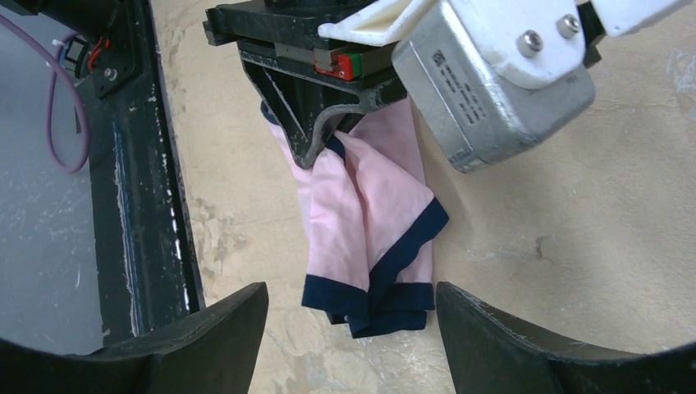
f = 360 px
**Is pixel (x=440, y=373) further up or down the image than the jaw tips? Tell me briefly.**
Pixel (x=440, y=373) is further down in the image.

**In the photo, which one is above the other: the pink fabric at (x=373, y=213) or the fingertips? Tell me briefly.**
The pink fabric at (x=373, y=213) appears above the fingertips in the photo.

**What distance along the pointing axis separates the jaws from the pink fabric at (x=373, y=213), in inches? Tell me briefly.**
The gripper's remaining advance to be level with the pink fabric at (x=373, y=213) is 2.4 inches.

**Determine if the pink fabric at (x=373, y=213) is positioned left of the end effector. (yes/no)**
no

